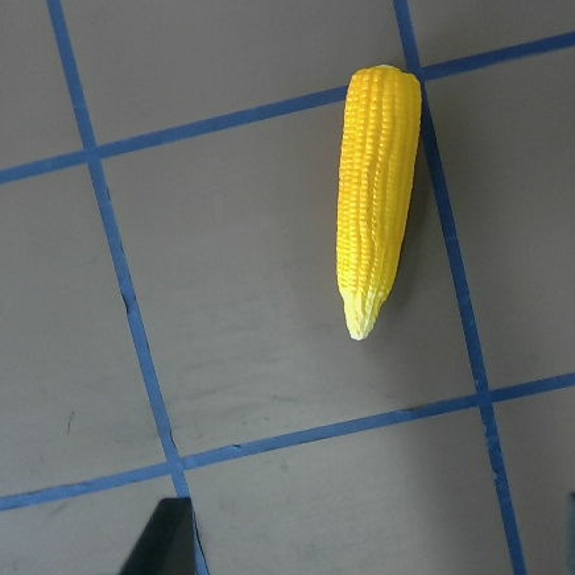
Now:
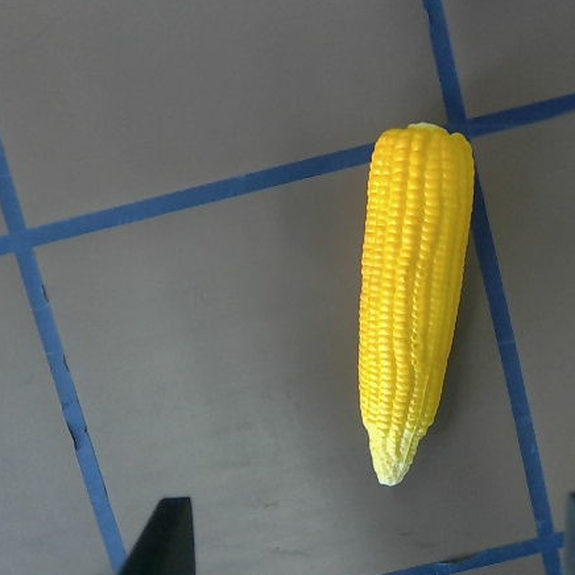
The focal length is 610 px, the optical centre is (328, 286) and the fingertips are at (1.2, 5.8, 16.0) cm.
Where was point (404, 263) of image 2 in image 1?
[367, 163]
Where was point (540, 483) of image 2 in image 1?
[477, 350]
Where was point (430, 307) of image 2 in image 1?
[386, 197]
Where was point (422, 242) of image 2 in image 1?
[380, 148]
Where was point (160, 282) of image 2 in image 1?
[192, 188]
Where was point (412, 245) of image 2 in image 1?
[372, 151]
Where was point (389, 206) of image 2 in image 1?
[357, 123]
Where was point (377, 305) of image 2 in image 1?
[348, 196]
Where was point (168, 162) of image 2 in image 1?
[200, 97]
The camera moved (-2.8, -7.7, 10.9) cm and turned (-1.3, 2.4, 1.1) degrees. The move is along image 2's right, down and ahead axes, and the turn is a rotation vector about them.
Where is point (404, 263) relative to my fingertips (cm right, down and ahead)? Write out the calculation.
Same point in image 1: (367, 163)
Lens distortion: small
Corrected for the turn = (367, 163) rotated by (1.3, -2.4, -1.1) degrees = (339, 148)
Shift in y = 148 - 263 = -115 px
Pixels from centre = 148 - 286 = -138 px
Depth = (focal length × move down - pixels from centre × move ahead) / shift = (610 × (-7.7) - (-138) × 10.9) / (-115) = (-4697 - (-1504.2)) / (-115) = -3192.8 / (-115) = 27.8 cm
Right of the camera = (x - centre x) × depth / focal length = (404 - 328) × 27.8 / 610 = 3.5 cm
Down from the camera = (y - centre y) × depth / focal length = (263 - 286) × 27.8 / 610 = -1.0 cm
Offset = (right, down, depth) - fingertips = (3.5, -1.0, 27.8) - (1.2, 5.8, 16.0) = (2.3, -6.8, 11.8) cm
If I closed now, would that point be between the fingertips? no
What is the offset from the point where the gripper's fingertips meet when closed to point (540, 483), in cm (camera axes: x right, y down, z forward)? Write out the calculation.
Same point in image 1: (477, 350)
Lens distortion: small
Corrected for the turn = (477, 350) rotated by (1.3, -2.4, -1.1) degrees = (451, 333)
Shift in y = 333 - 483 = -150 px
Pixels from centre = 333 - 286 = 47 px
Depth = (focal length × move down - pixels from centre × move ahead) / shift = (610 × (-7.7) - 47 × 10.9) / (-150) = (-4697 - 512.3) / (-150) = -5209.3 / (-150) = 34.7 cm
Right of the camera = (x - centre x) × depth / focal length = (540 - 328) × 34.7 / 610 = 12.1 cm
Down from the camera = (y - centre y) × depth / focal length = (483 - 286) × 34.7 / 610 = 11.2 cm
Offset = (right, down, depth) - fingertips = (12.1, 11.2, 34.7) - (1.2, 5.8, 16.0) = (10.9, 5.4, 18.7) cm
If I closed now, would that point be between the fingertips? no
